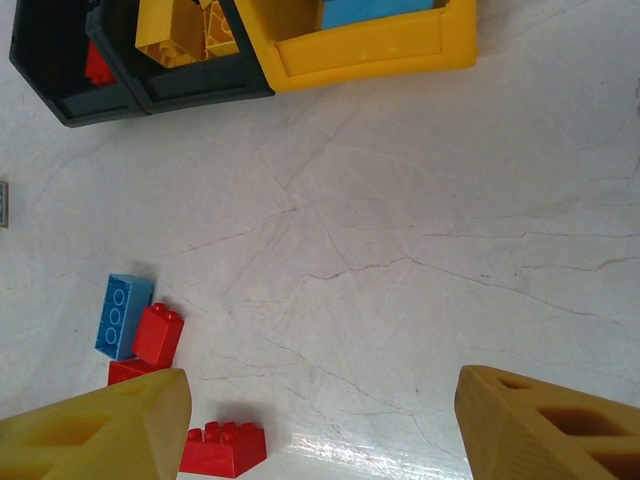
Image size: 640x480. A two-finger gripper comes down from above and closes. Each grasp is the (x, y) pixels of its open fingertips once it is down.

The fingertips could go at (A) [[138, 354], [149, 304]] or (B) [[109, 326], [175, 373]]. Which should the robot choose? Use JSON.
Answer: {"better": "B", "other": "too_narrow"}

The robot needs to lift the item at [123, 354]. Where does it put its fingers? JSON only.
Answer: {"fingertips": [[142, 266], [147, 377]]}

